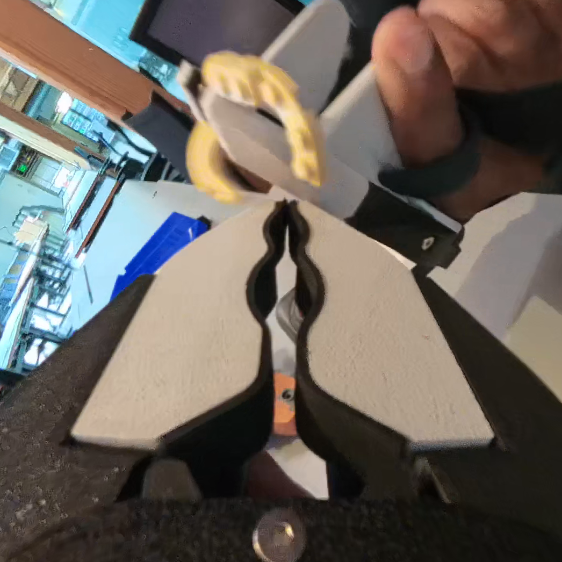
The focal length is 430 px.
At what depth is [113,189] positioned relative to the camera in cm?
360.9

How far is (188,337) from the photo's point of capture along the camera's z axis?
0.081 m

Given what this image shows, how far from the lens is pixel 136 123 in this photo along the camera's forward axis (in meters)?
1.087

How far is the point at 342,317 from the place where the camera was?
3.35 inches

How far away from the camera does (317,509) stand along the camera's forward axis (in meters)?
0.054

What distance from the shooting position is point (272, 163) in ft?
0.385

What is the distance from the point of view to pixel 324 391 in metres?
0.071

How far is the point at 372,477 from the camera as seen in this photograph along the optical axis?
6.5cm

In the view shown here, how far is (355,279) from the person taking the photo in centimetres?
9.4
